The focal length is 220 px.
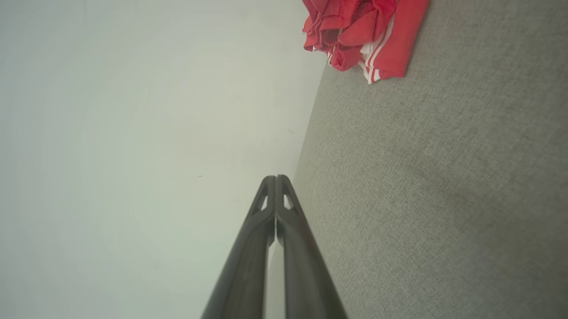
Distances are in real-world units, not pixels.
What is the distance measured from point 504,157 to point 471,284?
0.07m

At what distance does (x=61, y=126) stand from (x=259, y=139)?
538mm

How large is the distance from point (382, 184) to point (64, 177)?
0.87 m

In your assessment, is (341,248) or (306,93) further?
(306,93)

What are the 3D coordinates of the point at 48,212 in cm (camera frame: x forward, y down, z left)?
(62.8, 11.5, 71.2)

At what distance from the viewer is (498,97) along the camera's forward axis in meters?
0.12

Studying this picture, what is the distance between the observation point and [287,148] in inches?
25.43

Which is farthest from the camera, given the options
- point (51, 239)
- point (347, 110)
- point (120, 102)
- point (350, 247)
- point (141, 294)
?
point (141, 294)

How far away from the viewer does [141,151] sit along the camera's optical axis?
622 millimetres

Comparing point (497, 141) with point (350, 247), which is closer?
point (497, 141)

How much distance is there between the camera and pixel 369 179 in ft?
0.74

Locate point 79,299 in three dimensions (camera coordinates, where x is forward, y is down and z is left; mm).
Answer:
(773, 467, 763)

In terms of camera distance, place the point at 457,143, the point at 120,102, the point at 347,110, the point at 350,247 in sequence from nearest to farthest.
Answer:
1. the point at 457,143
2. the point at 350,247
3. the point at 347,110
4. the point at 120,102

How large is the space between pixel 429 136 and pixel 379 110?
0.255 feet

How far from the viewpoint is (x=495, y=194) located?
0.12 metres

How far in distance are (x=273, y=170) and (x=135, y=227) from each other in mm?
507

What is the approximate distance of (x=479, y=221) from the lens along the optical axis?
0.12 m

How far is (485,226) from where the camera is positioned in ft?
0.39

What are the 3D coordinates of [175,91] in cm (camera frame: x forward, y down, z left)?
(56.0, -21.7, 27.9)

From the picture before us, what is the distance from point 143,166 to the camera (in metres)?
0.64

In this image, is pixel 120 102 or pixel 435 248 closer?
pixel 435 248

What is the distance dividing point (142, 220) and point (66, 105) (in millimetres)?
386

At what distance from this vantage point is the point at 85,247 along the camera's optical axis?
74.9 cm
